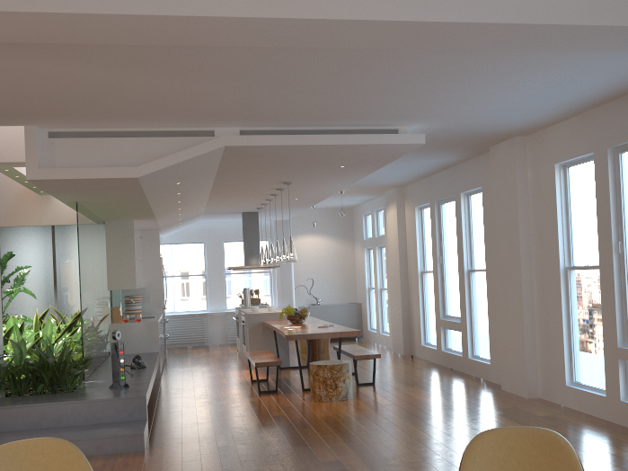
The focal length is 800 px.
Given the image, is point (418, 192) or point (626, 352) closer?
point (626, 352)

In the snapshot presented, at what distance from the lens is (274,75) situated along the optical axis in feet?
17.4

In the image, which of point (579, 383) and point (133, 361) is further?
point (133, 361)

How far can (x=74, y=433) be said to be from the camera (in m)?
6.73

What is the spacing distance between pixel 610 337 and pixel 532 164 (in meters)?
2.15

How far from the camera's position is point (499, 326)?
8.74 meters

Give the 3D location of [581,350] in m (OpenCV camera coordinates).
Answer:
(2.50, 1.07, 7.30)

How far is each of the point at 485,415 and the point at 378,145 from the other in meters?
2.68

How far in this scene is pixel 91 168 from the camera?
22.1 ft

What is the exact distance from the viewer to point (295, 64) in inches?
198

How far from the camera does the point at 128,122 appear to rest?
6.70 m

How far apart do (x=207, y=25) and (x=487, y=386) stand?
6.32 metres

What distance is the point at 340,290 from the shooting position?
16.6 meters

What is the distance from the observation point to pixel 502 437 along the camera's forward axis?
3.15m

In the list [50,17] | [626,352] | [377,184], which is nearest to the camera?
[50,17]

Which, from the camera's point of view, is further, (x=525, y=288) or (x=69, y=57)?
(x=525, y=288)

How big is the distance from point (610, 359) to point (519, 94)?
2394 mm

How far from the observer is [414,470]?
17.9ft

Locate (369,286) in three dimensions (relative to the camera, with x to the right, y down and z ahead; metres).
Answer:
(1.11, 1.01, 15.74)

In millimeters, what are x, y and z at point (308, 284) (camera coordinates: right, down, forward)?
(-107, 1013, 16469)

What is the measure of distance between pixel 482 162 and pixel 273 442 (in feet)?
14.7

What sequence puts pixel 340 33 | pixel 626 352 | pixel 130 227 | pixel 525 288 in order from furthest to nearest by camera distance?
pixel 130 227 → pixel 525 288 → pixel 626 352 → pixel 340 33

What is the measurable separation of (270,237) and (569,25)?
13.1 metres
